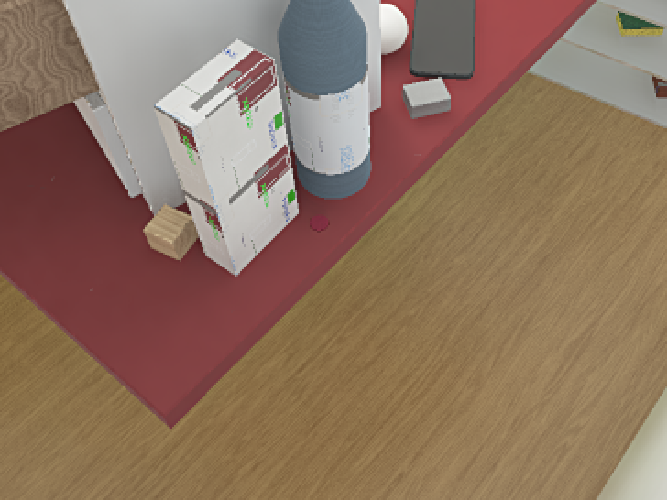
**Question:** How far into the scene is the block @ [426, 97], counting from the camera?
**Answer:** 82.7 centimetres

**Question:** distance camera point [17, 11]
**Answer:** 57.4 centimetres

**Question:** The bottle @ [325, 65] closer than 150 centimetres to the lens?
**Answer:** yes

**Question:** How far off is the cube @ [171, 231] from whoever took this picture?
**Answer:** 73.5 centimetres

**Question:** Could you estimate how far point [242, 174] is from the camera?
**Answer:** 65.7 centimetres

